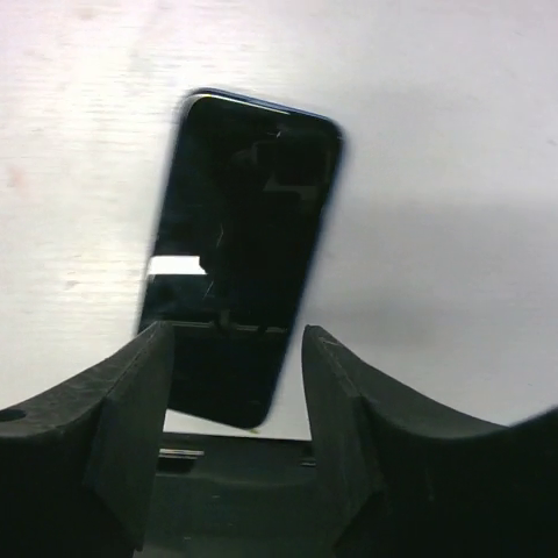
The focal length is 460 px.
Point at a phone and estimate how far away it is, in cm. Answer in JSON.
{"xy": [255, 163], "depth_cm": 18.9}
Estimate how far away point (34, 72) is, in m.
0.196
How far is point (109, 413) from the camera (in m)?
0.080
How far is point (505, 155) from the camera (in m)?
0.189
